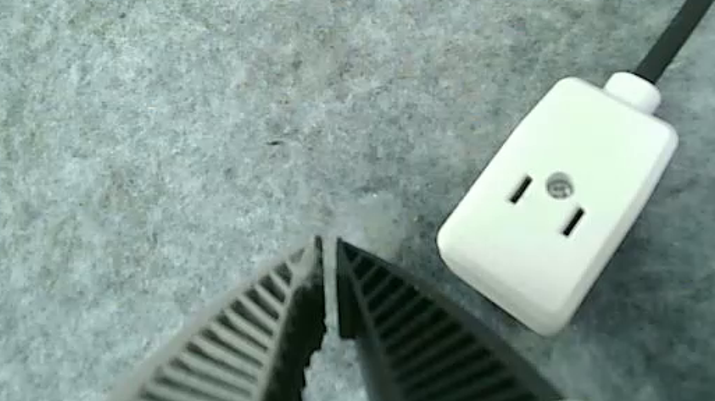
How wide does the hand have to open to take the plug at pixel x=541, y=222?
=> It measures about 0.029 meters.
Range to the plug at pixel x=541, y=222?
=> Close to 0.125 meters.
